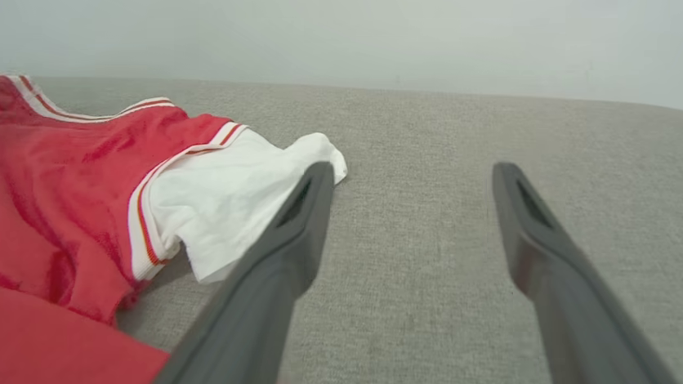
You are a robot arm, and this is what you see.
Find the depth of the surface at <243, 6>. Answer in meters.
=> 0.559 m
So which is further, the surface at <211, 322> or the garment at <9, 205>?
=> the garment at <9, 205>
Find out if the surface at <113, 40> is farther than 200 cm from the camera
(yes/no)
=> no
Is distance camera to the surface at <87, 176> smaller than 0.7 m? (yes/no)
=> yes
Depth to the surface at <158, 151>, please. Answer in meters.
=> 0.304 m
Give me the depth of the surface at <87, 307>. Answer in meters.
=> 0.200 m
